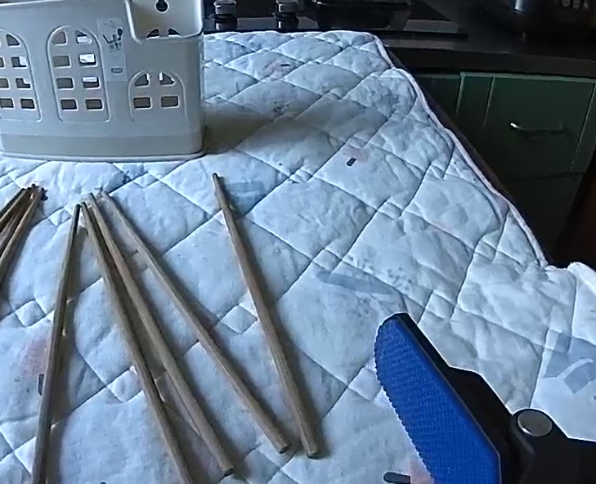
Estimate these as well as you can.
Input: Need to know the nearer one: the spot at (79, 354) or the spot at (199, 234). Return JSON.
Output: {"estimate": "spot at (79, 354)"}
Input: Tell me how far into the scene the spot at (347, 202) sits, measured from the camera. Use inches. Return JSON.
Output: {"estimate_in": 14.9}
Input: Now find how far the spot at (347, 202) is from the spot at (172, 247). Use inches. Return JSON.
Output: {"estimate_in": 5.3}
Input: From where this photo was taken, how far away is the spot at (463, 245) in inches? Return JSON.
Output: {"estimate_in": 13.7}
